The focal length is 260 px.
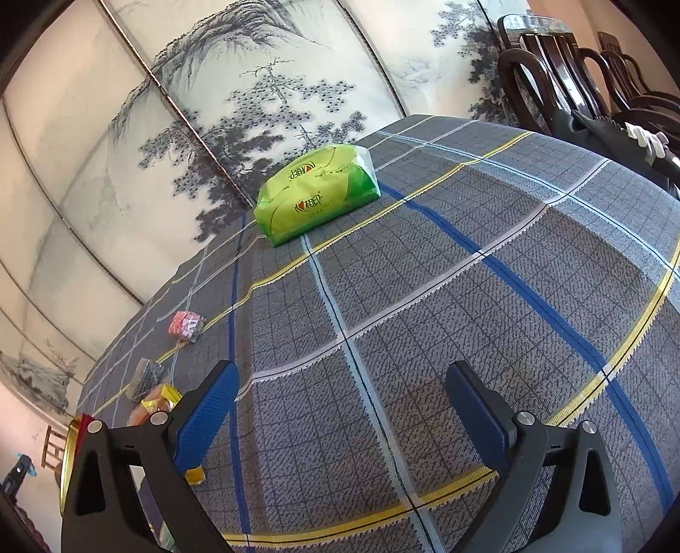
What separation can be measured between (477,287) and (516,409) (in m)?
0.07

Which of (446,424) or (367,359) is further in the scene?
(367,359)

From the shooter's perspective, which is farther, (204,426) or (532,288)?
(532,288)

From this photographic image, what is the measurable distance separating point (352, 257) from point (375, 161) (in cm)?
20.8

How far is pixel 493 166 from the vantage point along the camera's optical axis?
207mm

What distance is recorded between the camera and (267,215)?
0.884 feet

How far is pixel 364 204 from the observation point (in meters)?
0.27

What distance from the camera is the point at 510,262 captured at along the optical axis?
0.14 metres

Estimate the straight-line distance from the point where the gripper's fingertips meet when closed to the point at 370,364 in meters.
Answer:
0.02

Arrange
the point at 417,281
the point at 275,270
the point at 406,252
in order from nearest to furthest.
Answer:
the point at 417,281
the point at 406,252
the point at 275,270

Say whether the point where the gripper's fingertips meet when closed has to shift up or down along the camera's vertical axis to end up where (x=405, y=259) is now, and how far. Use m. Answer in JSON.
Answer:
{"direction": "up", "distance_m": 0.057}

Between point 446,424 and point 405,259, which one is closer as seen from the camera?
point 446,424

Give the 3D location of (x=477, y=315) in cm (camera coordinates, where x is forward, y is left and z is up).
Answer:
(12.9, -7.4, -1.5)

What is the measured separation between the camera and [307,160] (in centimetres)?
27.8

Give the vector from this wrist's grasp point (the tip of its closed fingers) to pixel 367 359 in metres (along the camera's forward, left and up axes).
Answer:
(0.017, -0.014, -0.004)

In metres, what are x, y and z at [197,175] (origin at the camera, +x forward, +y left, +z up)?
(0.527, 0.352, 0.275)

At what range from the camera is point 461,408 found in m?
0.09

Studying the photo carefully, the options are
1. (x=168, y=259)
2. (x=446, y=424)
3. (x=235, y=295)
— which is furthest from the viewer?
(x=168, y=259)

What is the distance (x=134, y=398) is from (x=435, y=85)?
0.97 metres

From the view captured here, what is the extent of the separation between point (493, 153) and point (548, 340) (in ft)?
0.73

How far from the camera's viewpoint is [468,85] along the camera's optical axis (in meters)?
0.57

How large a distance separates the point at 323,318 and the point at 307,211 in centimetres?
12.9

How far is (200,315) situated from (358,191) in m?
0.24

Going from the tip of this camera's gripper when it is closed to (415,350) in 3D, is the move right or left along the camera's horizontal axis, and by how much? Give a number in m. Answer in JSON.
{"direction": "right", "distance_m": 0.039}

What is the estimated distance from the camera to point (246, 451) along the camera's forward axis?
0.14 m

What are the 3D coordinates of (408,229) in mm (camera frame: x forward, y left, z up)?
(205, -55, 47)

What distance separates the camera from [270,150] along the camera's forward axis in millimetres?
557
